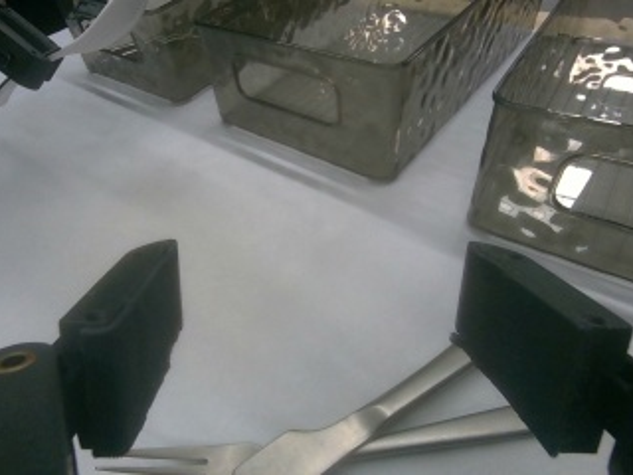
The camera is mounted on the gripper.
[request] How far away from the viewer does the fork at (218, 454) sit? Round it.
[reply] Approximately 7 inches
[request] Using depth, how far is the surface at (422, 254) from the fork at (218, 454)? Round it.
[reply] Approximately 5 inches
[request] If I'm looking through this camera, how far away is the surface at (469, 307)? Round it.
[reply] Approximately 4 inches
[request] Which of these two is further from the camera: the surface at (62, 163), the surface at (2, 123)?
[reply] The surface at (2, 123)
